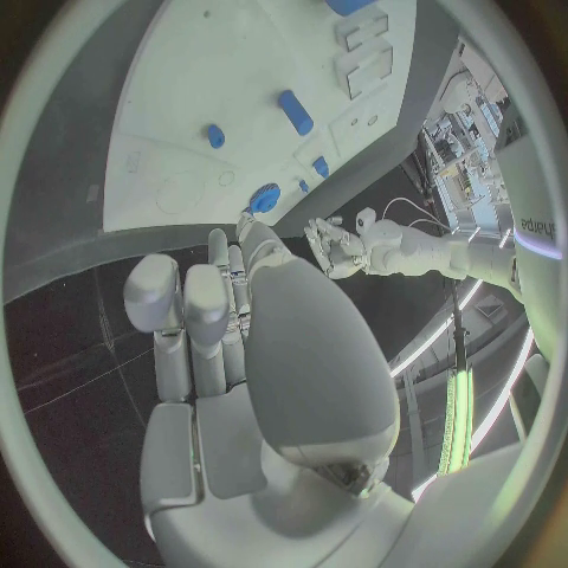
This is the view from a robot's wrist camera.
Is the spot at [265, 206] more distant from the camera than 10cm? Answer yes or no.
Yes
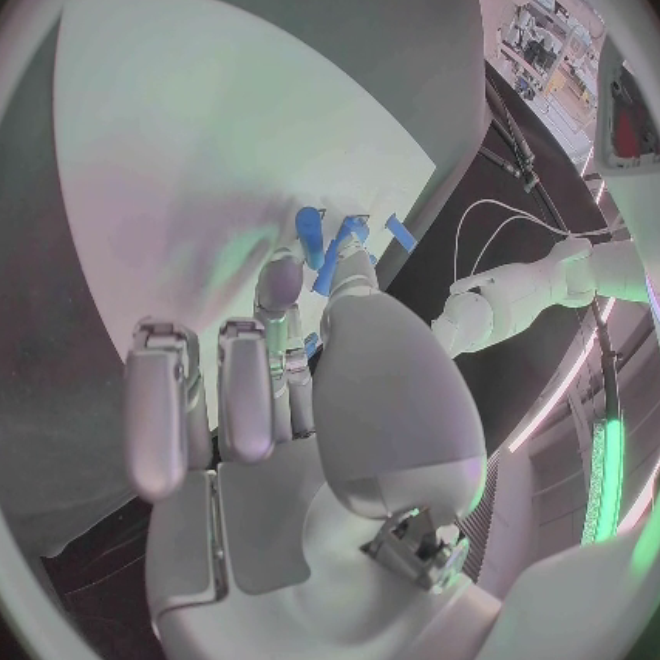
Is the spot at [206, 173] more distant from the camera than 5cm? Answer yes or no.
Yes
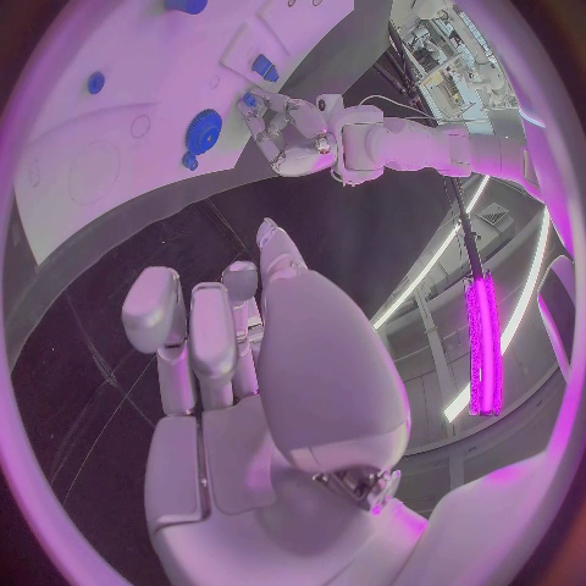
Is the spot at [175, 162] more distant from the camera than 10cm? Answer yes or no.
Yes
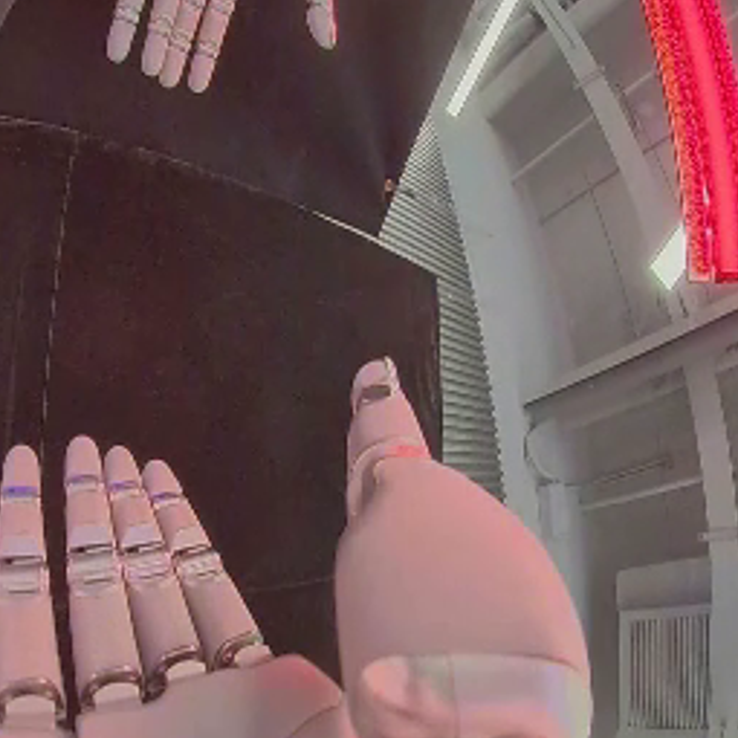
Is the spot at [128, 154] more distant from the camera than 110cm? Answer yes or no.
No
